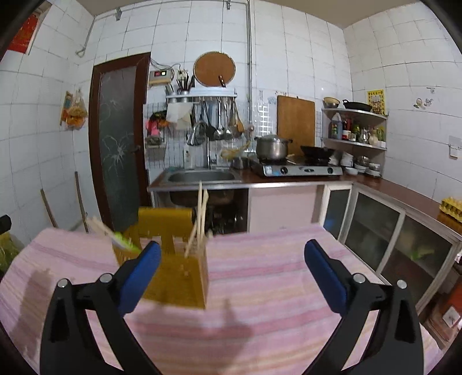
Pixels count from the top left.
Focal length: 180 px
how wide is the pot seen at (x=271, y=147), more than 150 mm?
Yes

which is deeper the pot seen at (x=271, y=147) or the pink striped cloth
pot

